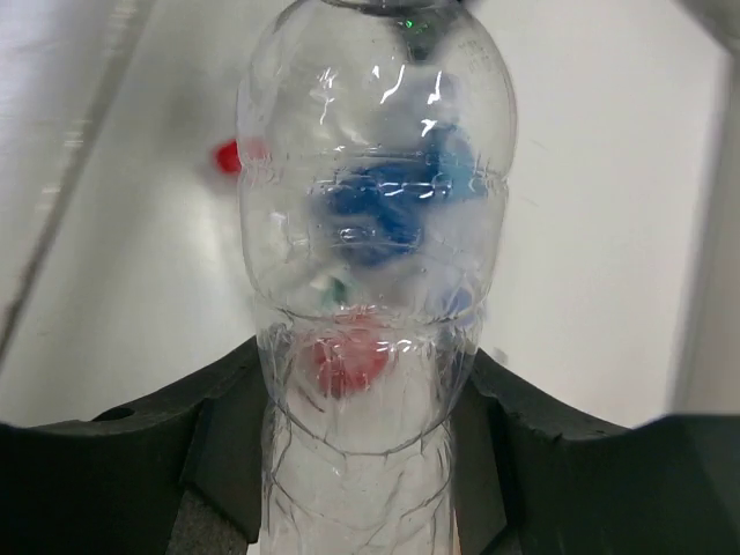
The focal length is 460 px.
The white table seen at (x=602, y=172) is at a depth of 54.2 cm.
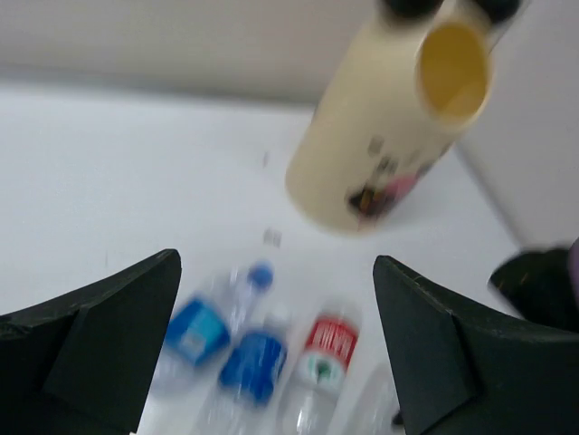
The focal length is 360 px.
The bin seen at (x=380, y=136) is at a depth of 45.3 cm.
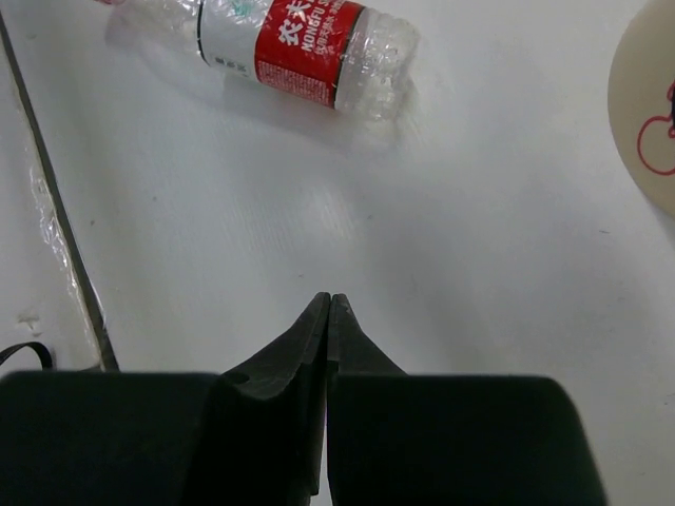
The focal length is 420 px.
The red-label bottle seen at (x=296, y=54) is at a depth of 23.9 cm.
